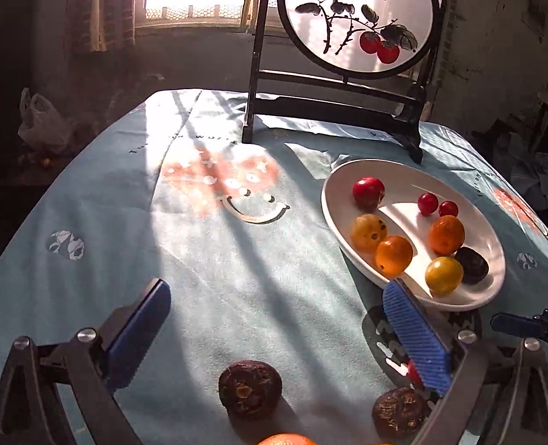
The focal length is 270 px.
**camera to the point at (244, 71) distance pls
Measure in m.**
0.938 metres.

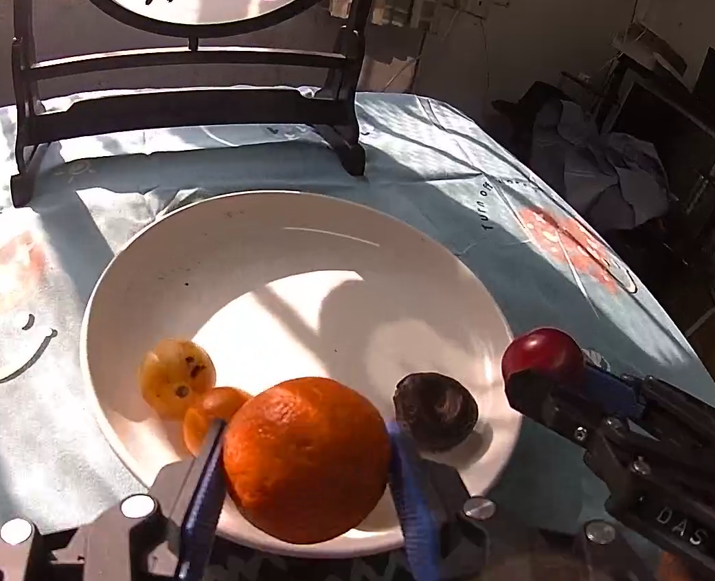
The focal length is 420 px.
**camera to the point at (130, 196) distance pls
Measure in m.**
0.307 metres.

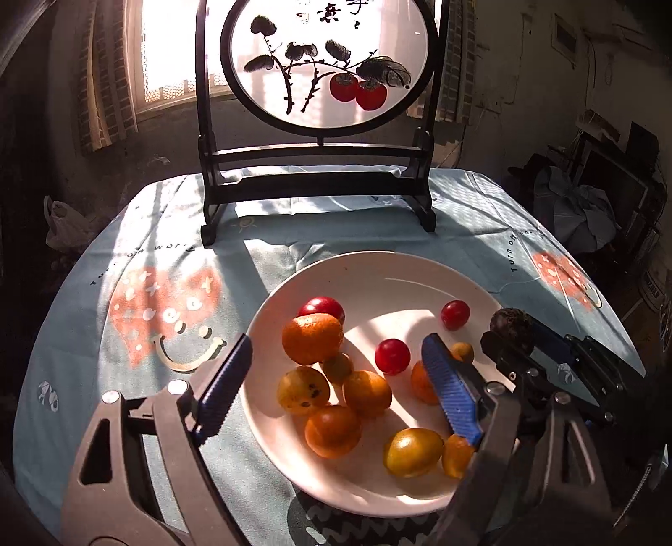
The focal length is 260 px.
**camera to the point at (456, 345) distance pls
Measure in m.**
0.197 metres.

